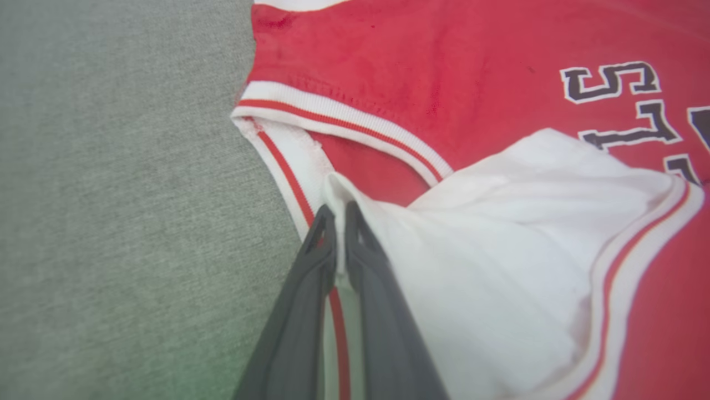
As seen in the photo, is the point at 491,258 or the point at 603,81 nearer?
the point at 491,258

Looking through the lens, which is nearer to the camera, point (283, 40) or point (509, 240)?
point (509, 240)

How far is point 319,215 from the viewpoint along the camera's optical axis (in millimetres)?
97

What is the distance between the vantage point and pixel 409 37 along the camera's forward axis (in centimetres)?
14.2

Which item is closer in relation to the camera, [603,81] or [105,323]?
[105,323]

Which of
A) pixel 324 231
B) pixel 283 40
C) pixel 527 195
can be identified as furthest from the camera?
pixel 283 40

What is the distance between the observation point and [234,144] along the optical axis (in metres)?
0.119

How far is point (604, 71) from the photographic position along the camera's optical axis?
148 millimetres

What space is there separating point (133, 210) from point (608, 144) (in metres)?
0.217

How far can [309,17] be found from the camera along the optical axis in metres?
0.146

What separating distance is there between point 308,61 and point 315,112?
0.106 ft

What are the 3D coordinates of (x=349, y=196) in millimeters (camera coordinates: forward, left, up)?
(99, 2, -2)

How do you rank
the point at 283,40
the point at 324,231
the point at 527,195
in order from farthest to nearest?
the point at 283,40 → the point at 527,195 → the point at 324,231

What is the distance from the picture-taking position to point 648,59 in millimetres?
156

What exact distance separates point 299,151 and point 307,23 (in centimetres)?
7.8

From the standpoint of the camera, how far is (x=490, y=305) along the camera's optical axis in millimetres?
94

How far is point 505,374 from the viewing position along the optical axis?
89 mm

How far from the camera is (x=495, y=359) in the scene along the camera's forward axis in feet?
0.294

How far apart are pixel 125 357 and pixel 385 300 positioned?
9.5cm

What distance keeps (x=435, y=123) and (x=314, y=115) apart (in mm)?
55

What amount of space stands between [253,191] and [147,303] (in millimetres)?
55

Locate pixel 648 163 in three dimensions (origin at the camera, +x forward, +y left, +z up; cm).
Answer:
(12.5, -14.3, 1.3)

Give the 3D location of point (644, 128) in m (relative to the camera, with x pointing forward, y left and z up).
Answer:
(0.134, -0.151, 0.033)
